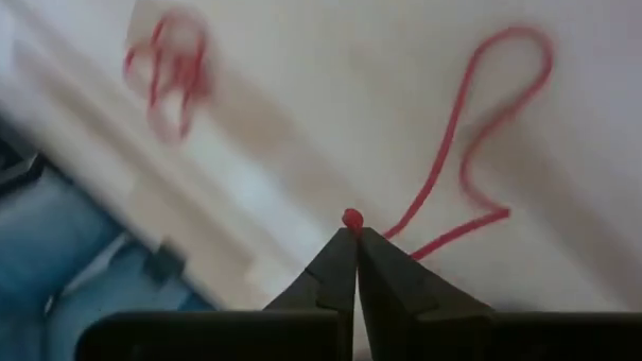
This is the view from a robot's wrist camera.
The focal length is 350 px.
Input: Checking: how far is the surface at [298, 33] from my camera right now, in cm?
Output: 14.6 centimeters
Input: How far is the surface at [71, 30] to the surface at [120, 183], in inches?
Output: 4.2 inches
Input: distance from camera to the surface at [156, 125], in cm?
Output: 20.9 centimeters
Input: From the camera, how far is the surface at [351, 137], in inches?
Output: 6.3 inches
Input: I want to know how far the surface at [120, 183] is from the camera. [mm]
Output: 255 millimeters
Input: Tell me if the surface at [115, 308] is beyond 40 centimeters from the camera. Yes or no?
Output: no
